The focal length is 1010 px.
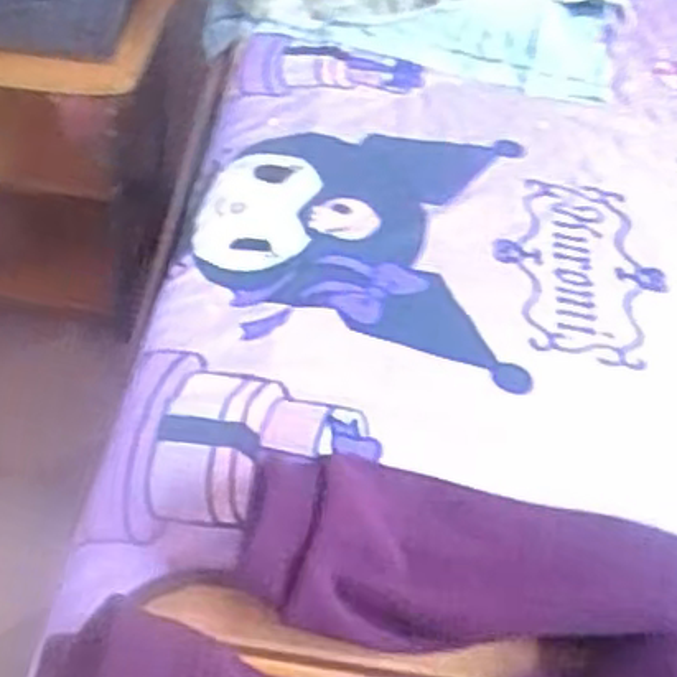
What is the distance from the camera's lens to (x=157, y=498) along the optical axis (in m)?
0.74

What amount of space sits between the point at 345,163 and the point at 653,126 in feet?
1.23

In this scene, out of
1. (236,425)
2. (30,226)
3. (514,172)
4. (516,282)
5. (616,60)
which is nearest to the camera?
(236,425)

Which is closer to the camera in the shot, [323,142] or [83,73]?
[323,142]

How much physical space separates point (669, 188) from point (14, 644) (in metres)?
1.00

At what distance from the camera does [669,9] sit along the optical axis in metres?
1.32

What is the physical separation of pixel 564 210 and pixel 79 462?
2.957ft

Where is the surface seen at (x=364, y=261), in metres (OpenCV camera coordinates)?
(0.024, -0.073, 0.942)

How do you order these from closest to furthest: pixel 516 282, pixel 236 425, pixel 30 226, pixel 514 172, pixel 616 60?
pixel 236 425 → pixel 516 282 → pixel 514 172 → pixel 616 60 → pixel 30 226

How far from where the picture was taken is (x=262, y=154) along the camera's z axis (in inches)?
40.70

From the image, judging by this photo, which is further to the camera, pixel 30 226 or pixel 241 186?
pixel 30 226

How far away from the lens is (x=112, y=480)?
0.76 m

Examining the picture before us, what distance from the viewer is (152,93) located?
1372 millimetres

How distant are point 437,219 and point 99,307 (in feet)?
2.58

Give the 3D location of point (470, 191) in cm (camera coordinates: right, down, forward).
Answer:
(13.2, -14.8, 101.6)

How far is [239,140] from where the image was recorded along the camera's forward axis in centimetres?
104.2

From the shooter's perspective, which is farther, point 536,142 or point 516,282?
point 536,142

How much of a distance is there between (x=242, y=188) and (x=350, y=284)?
16.7 centimetres

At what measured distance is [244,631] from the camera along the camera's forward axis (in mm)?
667

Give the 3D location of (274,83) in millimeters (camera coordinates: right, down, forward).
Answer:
(-73, -290, 1122)

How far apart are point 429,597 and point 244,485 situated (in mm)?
158

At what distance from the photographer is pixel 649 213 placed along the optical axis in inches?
40.12

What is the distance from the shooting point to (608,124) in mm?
1127
